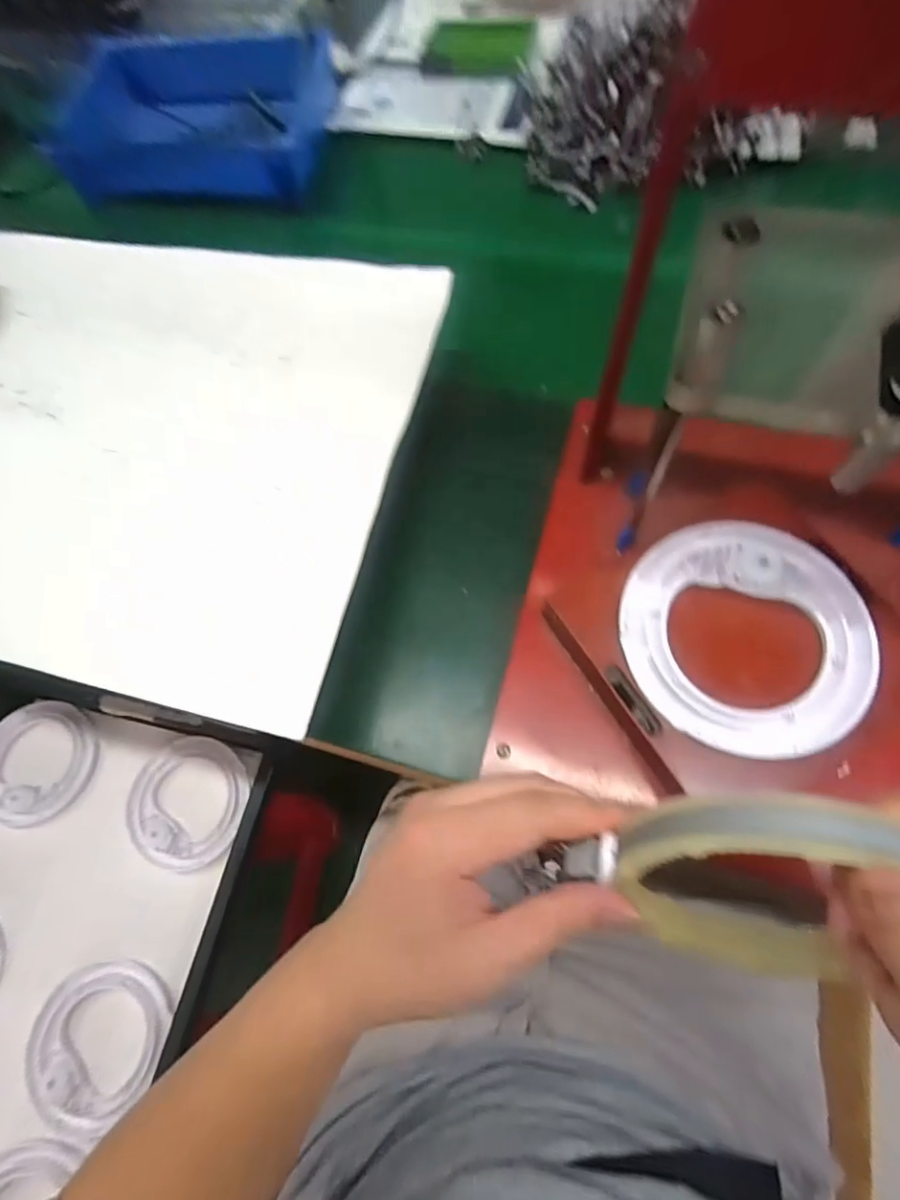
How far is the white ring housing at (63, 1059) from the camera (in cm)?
51.7
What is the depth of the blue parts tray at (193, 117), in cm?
64.0
